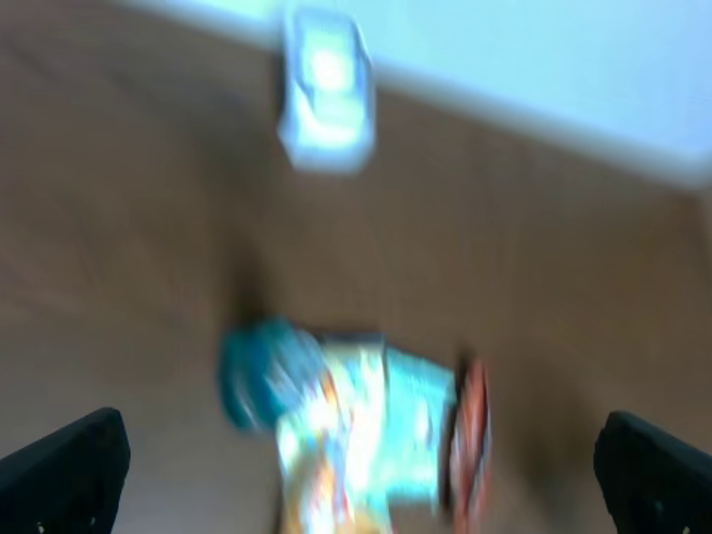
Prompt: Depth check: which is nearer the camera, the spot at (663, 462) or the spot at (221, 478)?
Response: the spot at (663, 462)

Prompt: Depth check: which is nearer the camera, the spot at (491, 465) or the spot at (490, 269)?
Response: the spot at (491, 465)

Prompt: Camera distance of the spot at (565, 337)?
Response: 61.9 cm

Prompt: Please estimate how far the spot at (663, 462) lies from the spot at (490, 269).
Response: 53.5 cm

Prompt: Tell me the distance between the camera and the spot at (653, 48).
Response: 60.6 cm

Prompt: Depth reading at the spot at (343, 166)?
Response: 54.6 cm

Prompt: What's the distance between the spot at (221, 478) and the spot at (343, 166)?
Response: 33.9 cm

